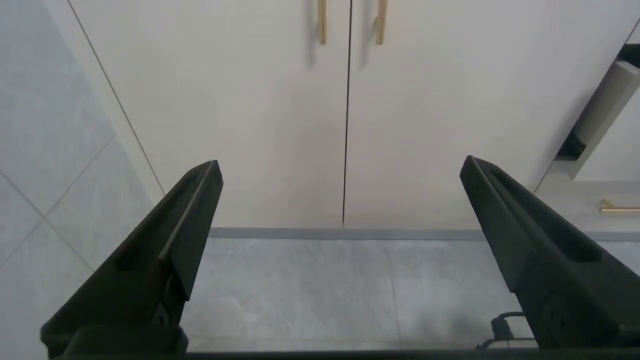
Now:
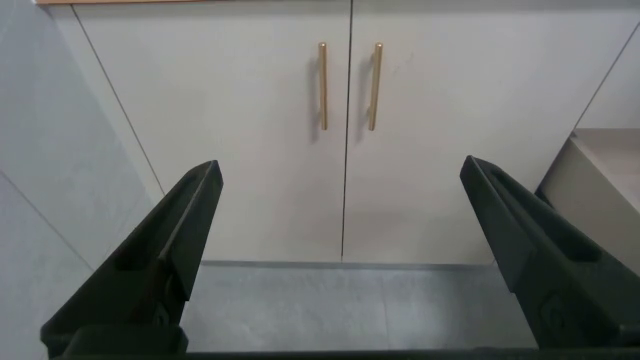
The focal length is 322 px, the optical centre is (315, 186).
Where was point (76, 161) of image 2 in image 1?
[21, 79]
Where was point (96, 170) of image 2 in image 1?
[51, 97]
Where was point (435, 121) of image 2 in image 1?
[454, 39]
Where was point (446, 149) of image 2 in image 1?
[466, 78]
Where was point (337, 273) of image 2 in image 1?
[338, 244]
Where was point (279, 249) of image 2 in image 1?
[273, 212]
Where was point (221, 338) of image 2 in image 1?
[207, 313]
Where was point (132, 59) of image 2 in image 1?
out of view
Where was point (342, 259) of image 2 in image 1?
[344, 226]
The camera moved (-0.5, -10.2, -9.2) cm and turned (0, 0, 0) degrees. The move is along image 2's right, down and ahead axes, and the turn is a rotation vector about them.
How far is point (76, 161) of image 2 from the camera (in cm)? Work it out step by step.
In image 1: (21, 79)
Lens distortion: small
With the camera's turn undone = (21, 79) rotated by (0, 0, 0) degrees = (21, 79)
Shift in y = 79 - 161 = -82 px
Pixels from centre = 79 - 186 = -107 px
Depth = (focal length × move down - pixels from centre × move ahead) / shift = (322 × (-10.2) - (-107) × (-9.2)) / (-82) = (-3284.4 - 984.4) / (-82) = -4268.8 / (-82) = 52.1 cm
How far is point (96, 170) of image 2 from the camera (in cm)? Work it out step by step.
In image 1: (51, 97)
Lens distortion: small
With the camera's turn undone = (51, 97) rotated by (0, 0, 0) degrees = (51, 97)
Shift in y = 97 - 170 = -73 px
Pixels from centre = 97 - 186 = -89 px
Depth = (focal length × move down - pixels from centre × move ahead) / shift = (322 × (-10.2) - (-89) × (-9.2)) / (-73) = (-3284.4 - 818.8) / (-73) = -4103.2 / (-73) = 56.2 cm
